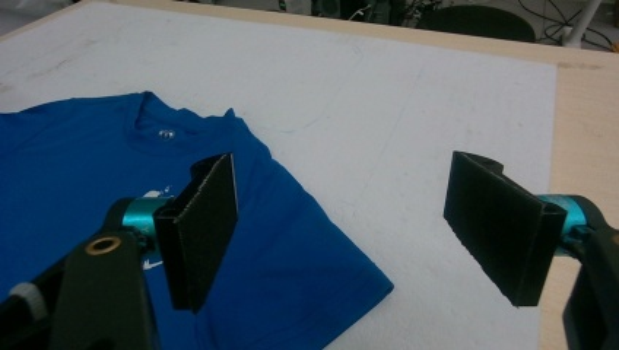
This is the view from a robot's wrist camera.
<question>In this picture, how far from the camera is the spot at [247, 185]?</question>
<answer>Around 23.9cm.</answer>
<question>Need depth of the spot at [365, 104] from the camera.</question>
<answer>Around 31.8cm.</answer>
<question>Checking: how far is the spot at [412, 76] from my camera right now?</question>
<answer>Around 34.2cm.</answer>
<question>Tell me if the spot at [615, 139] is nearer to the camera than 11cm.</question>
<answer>No.</answer>
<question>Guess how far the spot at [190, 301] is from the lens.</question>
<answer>Around 7.8cm.</answer>
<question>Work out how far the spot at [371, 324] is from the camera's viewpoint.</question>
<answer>Around 18.1cm.</answer>
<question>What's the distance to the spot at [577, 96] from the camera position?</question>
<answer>Around 29.7cm.</answer>
